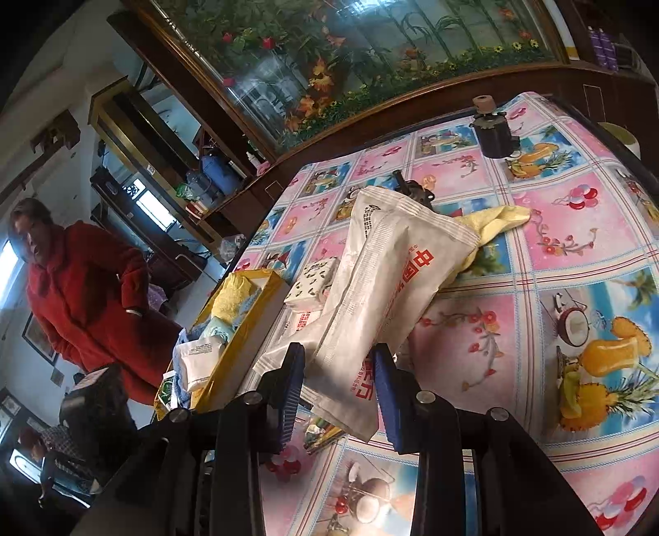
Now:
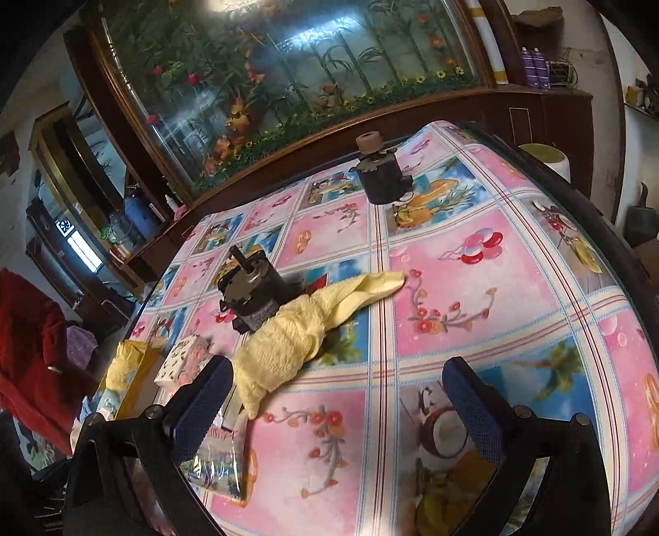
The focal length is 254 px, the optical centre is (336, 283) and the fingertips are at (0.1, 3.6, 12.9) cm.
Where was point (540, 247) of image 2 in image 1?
[624, 203]
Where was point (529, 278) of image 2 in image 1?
[618, 223]
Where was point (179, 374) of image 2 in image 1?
[323, 289]
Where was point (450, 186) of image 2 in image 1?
[552, 149]
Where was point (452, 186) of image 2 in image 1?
[553, 149]
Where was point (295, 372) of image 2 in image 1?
[451, 281]
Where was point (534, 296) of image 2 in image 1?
[623, 237]
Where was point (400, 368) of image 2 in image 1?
[537, 278]
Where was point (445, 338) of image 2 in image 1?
[566, 259]
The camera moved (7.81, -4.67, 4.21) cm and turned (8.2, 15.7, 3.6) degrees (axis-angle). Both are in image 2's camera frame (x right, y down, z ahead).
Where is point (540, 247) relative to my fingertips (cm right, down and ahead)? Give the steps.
Same point in image 1: (624, 203)
Lens distortion: too large to triangulate
Estimated depth: about 15.7 cm
Right of the camera: about 16.8 cm
Down from the camera: about -3.0 cm
Offset = (right, down, depth) - fingertips = (16.8, -3.0, 15.7) - (0.1, 3.6, 12.9) = (16.7, -6.6, 2.8) cm
Would the fingertips close on that exact spot? no
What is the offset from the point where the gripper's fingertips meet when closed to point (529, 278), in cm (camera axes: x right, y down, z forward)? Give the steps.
Same point in image 1: (618, 223)
Lens distortion: too large to triangulate
Estimated depth: about 15.2 cm
Right of the camera: about 14.7 cm
Down from the camera: about -0.4 cm
Offset = (right, down, depth) - fingertips = (14.7, -0.4, 15.2) - (0.1, 3.6, 12.9) = (14.6, -4.0, 2.3) cm
Would the fingertips close on that exact spot? no
